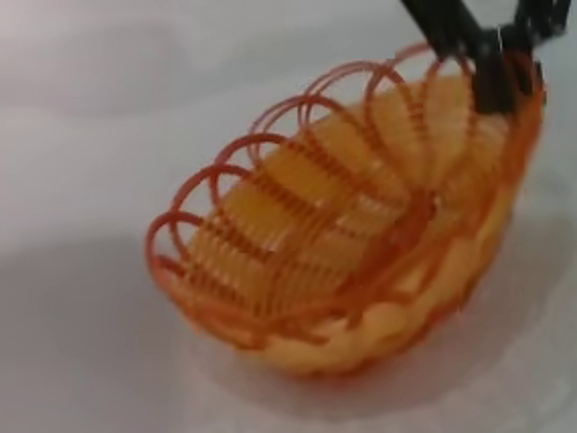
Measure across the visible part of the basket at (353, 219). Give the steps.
Physical size ≈ 14.3 cm
Edge pixels: (217, 335), (531, 64)
Size in pixels = √((531 − 217)² + (335 − 64)²) = 415 px
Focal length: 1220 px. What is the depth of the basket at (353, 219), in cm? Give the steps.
Depth = focal length × physical size / size in pixels = 1220 × 14.3 / 415 = 42.0 cm
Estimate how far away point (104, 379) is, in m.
0.400
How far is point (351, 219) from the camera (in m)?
0.466
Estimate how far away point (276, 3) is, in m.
0.719
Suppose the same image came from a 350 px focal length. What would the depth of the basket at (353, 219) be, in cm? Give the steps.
Depth = focal length × physical size / size in pixels = 350 × 14.3 / 415 = 12.1 cm
